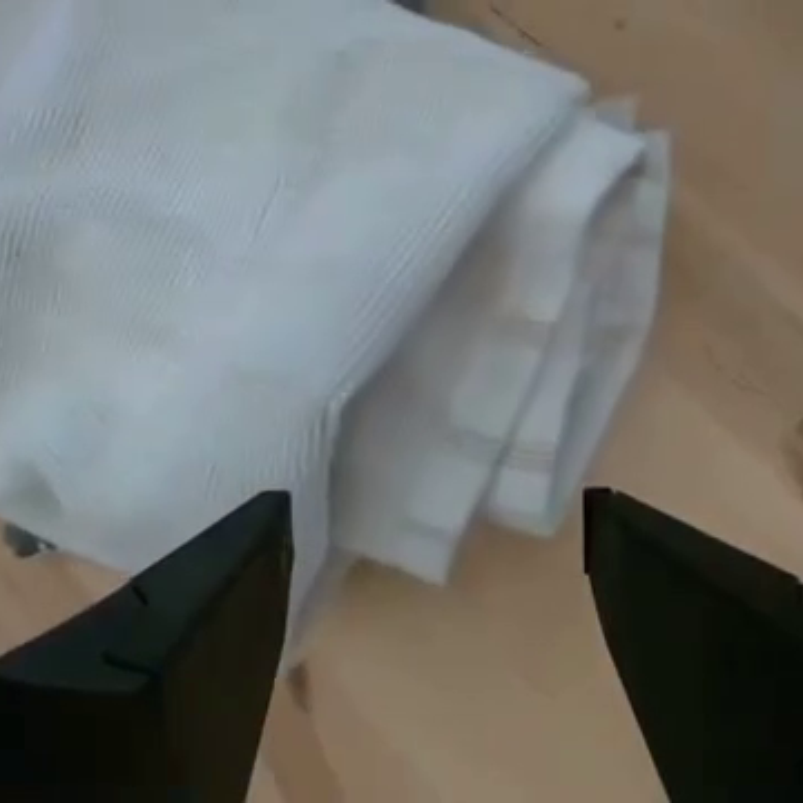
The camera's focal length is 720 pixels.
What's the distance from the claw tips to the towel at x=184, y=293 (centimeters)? 9.8
